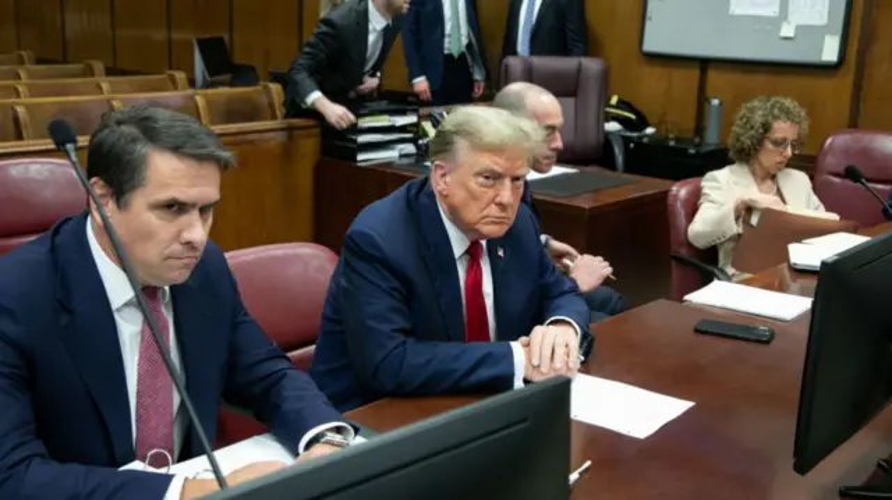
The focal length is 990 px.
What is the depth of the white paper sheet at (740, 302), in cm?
229.5
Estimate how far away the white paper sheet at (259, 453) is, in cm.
146.2
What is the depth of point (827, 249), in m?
2.736
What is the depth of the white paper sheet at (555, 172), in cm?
402.3
